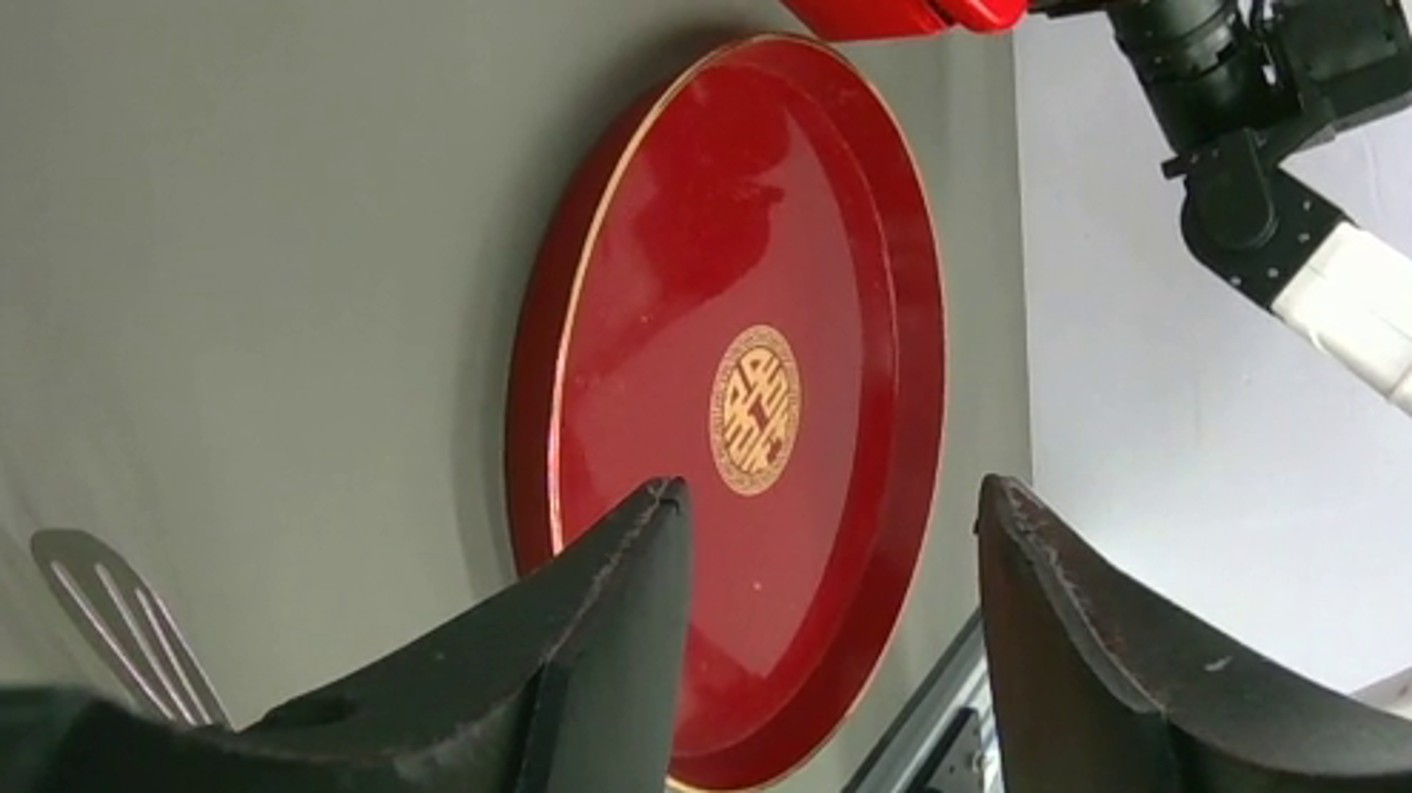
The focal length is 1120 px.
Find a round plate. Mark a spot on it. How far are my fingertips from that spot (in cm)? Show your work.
Where the fingertips would meet: at (831, 505), depth ≈ 14.9 cm
Round plate: at (731, 329), depth ≈ 44.9 cm
Ahead = object depth - fingertip depth = 44.9 - 14.9 = 30.0 cm
Right of the fingertips ≈ -3.8 cm
Down from the fingertips ≈ -3.2 cm
Total distance = sqrt(ahead^2 + right^2 + down^2) = sqrt(30.0^2 + (-3.8)^2 + (-3.2)^2) = 30.4 cm
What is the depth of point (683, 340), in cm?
41.9
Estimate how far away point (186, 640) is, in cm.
25.7
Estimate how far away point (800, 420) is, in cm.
50.4
